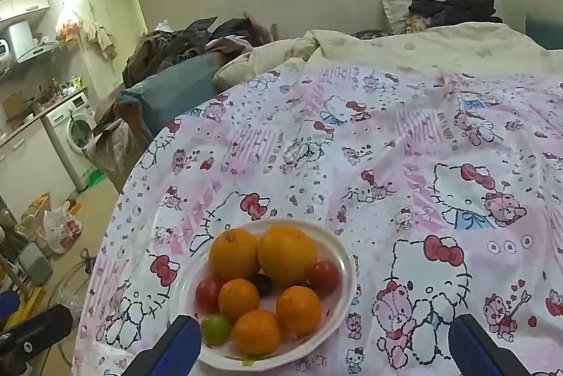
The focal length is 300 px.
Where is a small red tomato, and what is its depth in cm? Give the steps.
Position in the image: (324, 278)
Edge pixels: (313, 266), (335, 288)
Size in the image = √((335 − 313)² + (288 − 266)²) = 31 px
Real size ≈ 3.0 cm
Depth = focal length × real size ÷ size in the image = 300 × 3.0 ÷ 31 = 29.0 cm
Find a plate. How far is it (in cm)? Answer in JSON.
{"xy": [223, 358], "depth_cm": 24.0}
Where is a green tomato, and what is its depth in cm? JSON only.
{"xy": [215, 327], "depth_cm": 26.0}
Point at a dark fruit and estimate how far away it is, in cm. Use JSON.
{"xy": [261, 281], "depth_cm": 31.3}
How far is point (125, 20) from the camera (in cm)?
220.0
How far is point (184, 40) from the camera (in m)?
0.756
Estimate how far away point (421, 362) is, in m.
0.220
